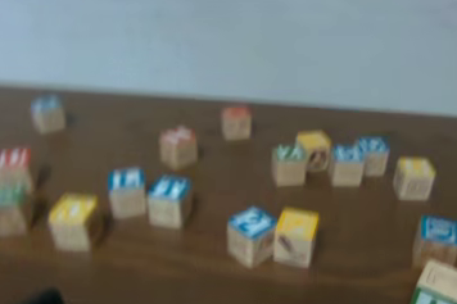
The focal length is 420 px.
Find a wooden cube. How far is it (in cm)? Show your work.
Position in the image: (249, 231)
Endpoints: (247, 267), (253, 207)
Apparent size = √((253 − 247)² + (267 − 207)²) = 60 px
Physical size ≈ 4.9 cm
Distance = focal length × physical size ÷ apparent size = 420 × 4.9 ÷ 60 = 34.3 cm
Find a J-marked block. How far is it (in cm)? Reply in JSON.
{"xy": [438, 243], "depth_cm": 32.4}
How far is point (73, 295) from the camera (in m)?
0.30
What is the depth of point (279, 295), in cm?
31.0
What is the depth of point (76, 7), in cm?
57.0
